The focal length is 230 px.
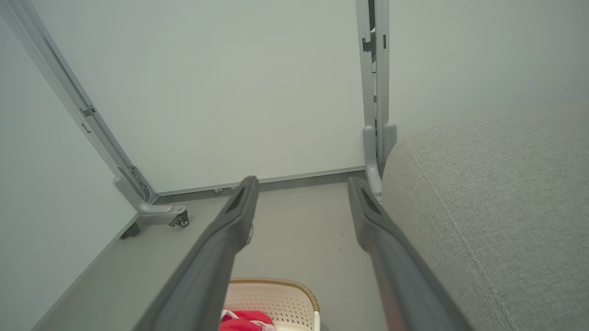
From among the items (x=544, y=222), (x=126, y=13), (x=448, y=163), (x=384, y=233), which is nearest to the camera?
(x=384, y=233)

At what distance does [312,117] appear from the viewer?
2.519ft

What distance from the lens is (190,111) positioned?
79.4 centimetres

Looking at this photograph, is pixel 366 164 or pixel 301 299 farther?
pixel 366 164

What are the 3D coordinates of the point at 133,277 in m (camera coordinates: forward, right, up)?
(0.746, -0.545, -0.388)

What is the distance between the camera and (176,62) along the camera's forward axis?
0.708 m

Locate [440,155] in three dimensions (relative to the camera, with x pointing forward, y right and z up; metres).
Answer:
(0.371, 0.243, 0.015)

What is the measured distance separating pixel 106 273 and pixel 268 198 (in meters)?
0.649

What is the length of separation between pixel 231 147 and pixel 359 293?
2.075 ft

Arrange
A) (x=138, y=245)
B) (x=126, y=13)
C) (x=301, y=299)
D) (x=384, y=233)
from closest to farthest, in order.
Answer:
(x=384, y=233) → (x=301, y=299) → (x=126, y=13) → (x=138, y=245)

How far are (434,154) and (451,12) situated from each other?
1.515 feet

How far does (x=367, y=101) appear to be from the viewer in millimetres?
721

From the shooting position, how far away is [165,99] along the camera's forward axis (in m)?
0.780

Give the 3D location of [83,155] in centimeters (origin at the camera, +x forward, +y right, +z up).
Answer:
(73.2, -70.4, 2.9)

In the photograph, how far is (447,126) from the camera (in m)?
0.432

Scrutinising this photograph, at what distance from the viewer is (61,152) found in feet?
2.206

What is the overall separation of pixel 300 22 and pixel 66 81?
809 millimetres

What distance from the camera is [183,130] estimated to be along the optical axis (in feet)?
2.747

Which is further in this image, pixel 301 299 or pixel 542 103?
pixel 542 103

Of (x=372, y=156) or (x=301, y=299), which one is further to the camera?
(x=372, y=156)

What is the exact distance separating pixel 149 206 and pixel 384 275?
1043mm

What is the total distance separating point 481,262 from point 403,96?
1.914 feet

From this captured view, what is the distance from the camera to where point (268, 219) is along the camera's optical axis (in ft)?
2.735
